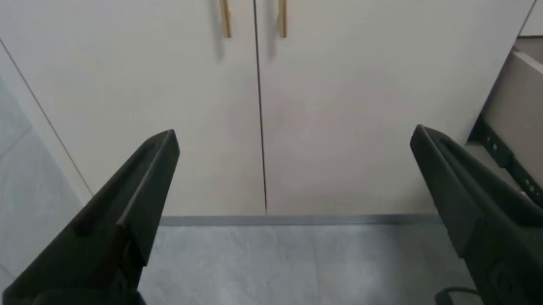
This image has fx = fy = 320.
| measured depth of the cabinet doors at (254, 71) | 20.0 inches |
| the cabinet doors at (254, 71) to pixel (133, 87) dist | 7.9 inches |
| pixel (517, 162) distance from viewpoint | 20.5 inches |
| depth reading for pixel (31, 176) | 23.0 inches |
